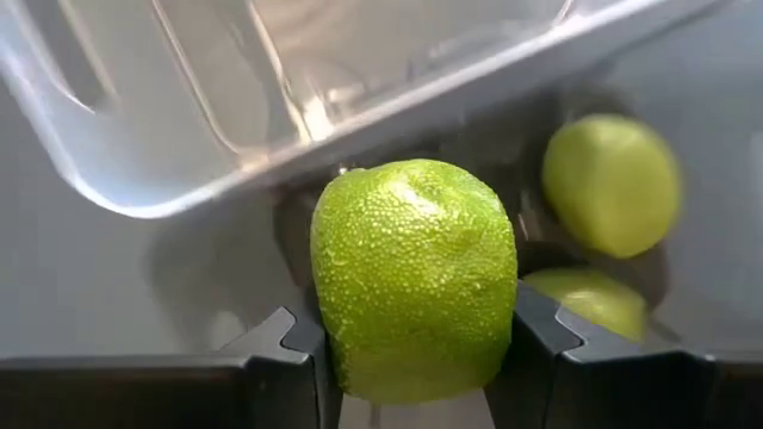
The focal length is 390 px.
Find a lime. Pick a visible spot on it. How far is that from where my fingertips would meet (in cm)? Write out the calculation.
Where the fingertips would meet: at (417, 281), depth ≈ 10.9 cm
Lime: at (415, 277), depth ≈ 6.9 cm
Forward = object depth - fingertip depth = 6.9 - 10.9 = -4.0 cm
Right of the fingertips ≈ -0.4 cm
Down from the fingertips ≈ -0.8 cm
Straight-line distance = sqrt(forward^2 + right^2 + down^2) = sqrt((-4.0)^2 + (-0.4)^2 + (-0.8)^2) = 4.1 cm
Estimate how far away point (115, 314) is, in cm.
20.5
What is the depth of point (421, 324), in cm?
6.9
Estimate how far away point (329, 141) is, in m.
0.180
